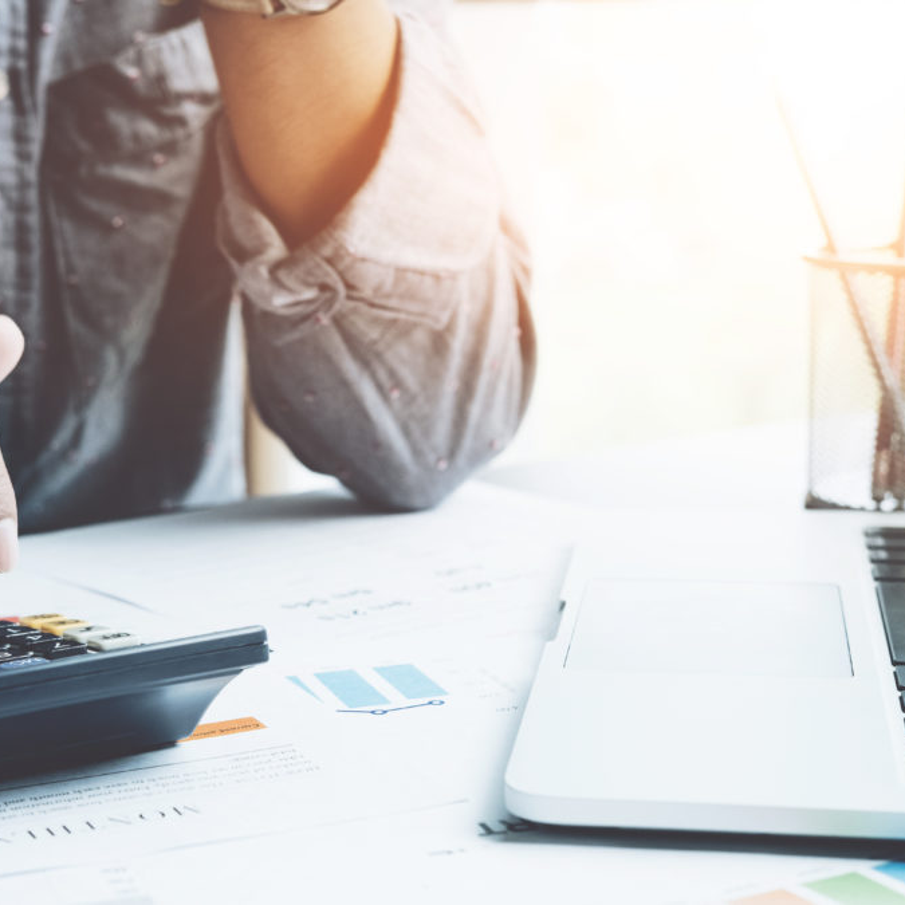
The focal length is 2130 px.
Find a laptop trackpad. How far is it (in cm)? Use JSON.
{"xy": [711, 629], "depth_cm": 64.4}
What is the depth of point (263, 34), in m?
0.83
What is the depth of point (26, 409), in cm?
94.6
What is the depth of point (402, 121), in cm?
84.6
